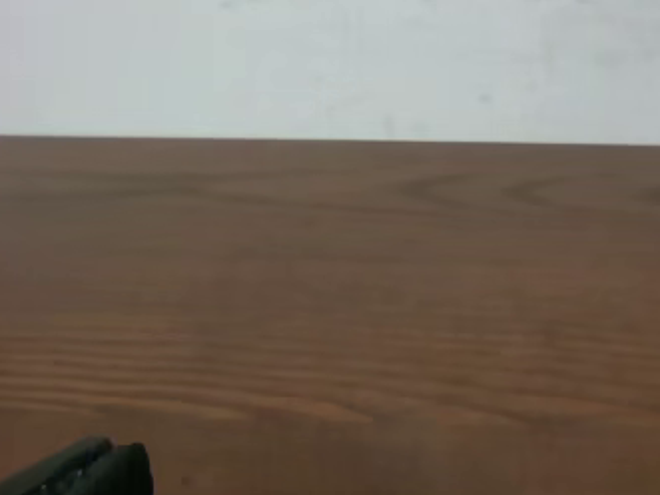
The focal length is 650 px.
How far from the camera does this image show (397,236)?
46.4cm

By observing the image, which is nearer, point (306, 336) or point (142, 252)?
point (306, 336)

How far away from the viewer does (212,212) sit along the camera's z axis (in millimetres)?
513

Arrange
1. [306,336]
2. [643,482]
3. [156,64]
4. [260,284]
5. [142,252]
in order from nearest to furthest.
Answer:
[643,482], [306,336], [260,284], [142,252], [156,64]

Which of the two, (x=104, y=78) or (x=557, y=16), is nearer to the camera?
(x=557, y=16)

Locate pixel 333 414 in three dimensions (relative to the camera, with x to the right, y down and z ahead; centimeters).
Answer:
(0.3, 8.3, 32.7)

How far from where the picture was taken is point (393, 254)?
444mm

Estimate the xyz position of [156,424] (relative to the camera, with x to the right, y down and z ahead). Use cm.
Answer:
(-8.3, 8.7, 33.5)

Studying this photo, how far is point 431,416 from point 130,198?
1.083 feet

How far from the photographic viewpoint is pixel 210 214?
0.51m

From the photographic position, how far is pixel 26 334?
40.5cm

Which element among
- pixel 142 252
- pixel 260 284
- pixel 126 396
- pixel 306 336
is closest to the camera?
pixel 126 396

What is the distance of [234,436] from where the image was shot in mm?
323

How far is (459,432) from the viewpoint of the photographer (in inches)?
12.14

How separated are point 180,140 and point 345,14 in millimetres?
201

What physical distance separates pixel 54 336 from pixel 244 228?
145 millimetres

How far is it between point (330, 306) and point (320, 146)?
0.798 feet

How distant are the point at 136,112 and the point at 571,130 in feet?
1.32

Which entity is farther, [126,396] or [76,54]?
[76,54]

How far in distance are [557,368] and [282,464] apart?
0.15 metres

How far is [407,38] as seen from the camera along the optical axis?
1.814 feet

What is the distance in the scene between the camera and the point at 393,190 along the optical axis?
1.722 feet

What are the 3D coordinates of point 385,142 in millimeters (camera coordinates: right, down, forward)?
(54, -98, 608)
